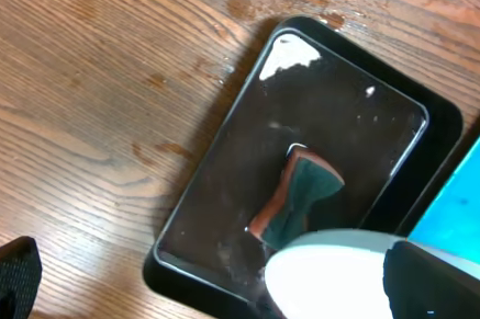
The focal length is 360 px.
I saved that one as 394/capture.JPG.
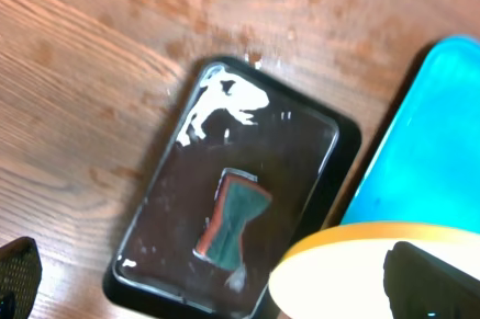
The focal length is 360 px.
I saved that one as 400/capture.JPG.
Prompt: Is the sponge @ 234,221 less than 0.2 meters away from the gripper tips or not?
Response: no

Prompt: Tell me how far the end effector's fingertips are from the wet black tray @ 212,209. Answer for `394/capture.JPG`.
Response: The distance from the fingertips to the wet black tray @ 212,209 is 0.250 meters.

